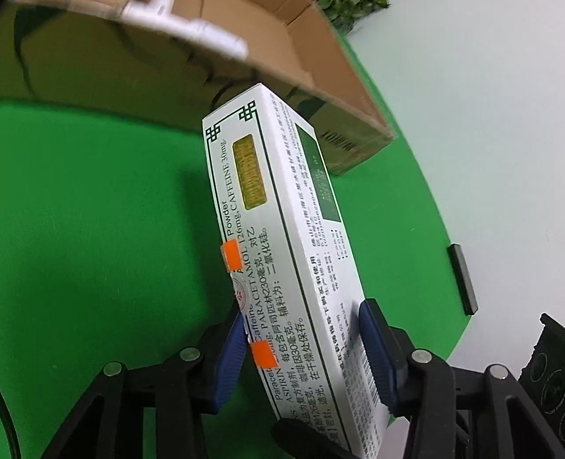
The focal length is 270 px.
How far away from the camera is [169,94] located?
143 millimetres

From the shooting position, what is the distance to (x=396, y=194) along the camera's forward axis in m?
0.416

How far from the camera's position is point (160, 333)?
0.112 meters

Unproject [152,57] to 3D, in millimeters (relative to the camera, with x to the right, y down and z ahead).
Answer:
(-74, -94, 114)

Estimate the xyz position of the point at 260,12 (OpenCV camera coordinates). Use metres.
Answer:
(-0.047, -0.367, 0.348)

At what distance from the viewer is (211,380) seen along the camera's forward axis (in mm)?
71

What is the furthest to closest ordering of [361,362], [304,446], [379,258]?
[379,258] > [361,362] > [304,446]

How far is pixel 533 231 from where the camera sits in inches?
16.59

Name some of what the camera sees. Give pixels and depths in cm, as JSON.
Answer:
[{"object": "green cloth", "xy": [83, 198], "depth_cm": 10.8}, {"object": "long medicine box", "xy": [277, 252], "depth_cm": 10.2}, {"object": "brown carton", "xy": [259, 36], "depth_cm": 30.6}]

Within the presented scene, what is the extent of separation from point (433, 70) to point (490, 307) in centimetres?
68.8

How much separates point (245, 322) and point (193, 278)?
0.151ft

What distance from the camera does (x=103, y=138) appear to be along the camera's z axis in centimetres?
12.5

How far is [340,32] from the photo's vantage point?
2.770 feet

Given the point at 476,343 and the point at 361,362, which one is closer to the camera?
the point at 361,362

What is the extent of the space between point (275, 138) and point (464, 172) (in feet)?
2.173

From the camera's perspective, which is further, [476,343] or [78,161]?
[476,343]

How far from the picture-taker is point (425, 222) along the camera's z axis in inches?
18.72

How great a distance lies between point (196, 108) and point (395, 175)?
0.399 meters
